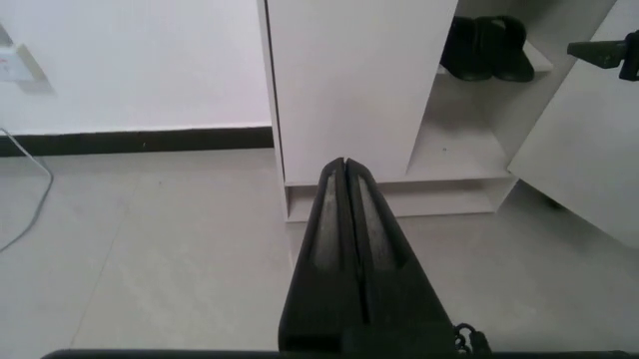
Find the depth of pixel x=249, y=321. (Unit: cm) 57 cm.
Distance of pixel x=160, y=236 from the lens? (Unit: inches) 27 in.
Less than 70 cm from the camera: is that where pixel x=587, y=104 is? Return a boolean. True
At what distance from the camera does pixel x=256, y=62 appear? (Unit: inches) 27 in.
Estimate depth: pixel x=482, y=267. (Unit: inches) 25 in.
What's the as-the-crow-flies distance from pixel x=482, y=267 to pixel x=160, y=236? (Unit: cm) 65 cm.
